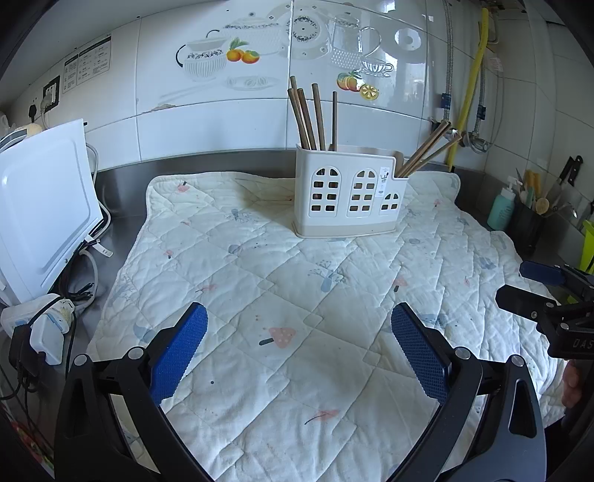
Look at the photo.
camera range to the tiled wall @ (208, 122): 39 cm
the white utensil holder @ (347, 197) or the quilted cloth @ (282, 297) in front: The quilted cloth
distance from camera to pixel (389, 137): 47 cm
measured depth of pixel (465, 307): 24 cm
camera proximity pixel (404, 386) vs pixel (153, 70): Pixel (404, 386)
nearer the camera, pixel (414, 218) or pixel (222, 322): Pixel (222, 322)
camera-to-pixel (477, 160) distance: 53 cm
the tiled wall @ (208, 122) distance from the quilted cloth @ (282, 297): 37 cm
